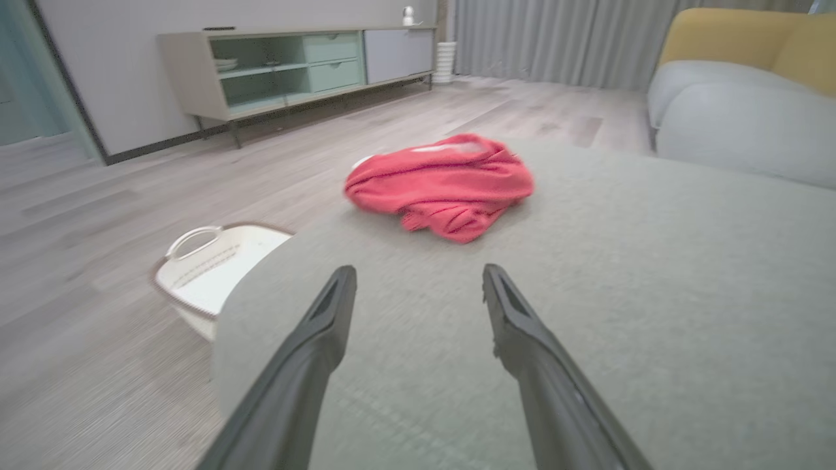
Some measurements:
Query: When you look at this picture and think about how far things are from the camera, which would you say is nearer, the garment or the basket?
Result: The garment.
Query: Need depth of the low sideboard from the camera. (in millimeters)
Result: 1668 mm.
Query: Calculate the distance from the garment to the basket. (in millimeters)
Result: 636 mm.
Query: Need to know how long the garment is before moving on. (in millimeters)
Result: 143 mm.
